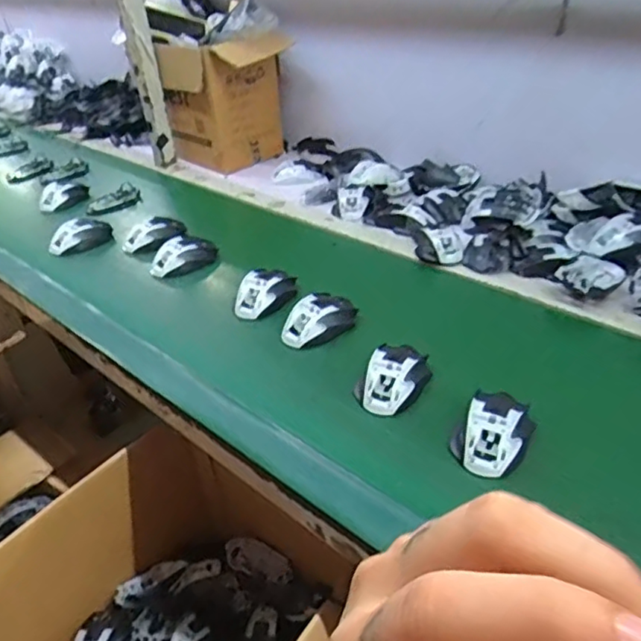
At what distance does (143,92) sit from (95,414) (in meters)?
0.858

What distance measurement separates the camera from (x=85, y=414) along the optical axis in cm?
161.5

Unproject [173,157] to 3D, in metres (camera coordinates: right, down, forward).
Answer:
(-0.339, -0.375, 1.353)

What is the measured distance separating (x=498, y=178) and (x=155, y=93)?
92.5 cm

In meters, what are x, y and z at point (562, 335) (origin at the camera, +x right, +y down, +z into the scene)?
(0.359, 0.023, 0.873)

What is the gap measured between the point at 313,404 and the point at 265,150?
0.846 metres

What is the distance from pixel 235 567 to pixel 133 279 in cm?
49.7

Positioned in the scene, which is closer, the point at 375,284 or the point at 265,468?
the point at 265,468

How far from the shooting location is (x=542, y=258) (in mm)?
919

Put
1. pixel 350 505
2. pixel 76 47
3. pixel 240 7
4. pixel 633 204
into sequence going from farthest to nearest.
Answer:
pixel 76 47 > pixel 240 7 > pixel 633 204 > pixel 350 505

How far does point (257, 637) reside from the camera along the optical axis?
34.66 inches

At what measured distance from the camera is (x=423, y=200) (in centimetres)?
108.6

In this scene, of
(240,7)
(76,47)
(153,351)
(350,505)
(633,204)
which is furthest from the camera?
(76,47)

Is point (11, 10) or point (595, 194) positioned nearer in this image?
point (595, 194)

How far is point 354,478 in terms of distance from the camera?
23.01 inches

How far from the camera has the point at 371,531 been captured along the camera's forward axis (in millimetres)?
540

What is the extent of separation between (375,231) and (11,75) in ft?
5.096

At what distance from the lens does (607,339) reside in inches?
32.33

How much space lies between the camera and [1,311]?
1.182 m

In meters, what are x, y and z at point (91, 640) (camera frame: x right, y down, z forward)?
(-0.324, 0.453, 0.832)

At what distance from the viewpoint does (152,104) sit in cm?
128.5

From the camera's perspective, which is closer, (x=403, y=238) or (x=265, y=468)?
(x=265, y=468)

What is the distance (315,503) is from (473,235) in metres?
0.579
